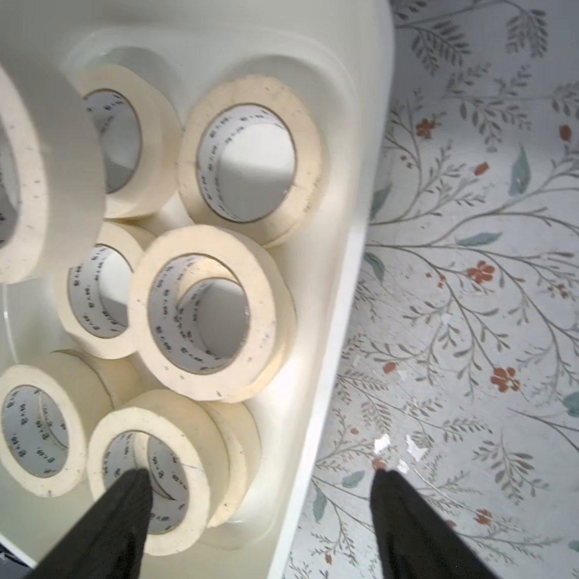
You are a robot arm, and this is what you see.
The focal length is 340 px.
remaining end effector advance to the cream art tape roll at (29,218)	11.7 centimeters
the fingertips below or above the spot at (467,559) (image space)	above
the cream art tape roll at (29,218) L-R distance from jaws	12.9 centimeters to the left
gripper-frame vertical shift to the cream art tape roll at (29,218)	4.1 centimeters up
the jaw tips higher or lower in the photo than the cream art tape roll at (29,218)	lower
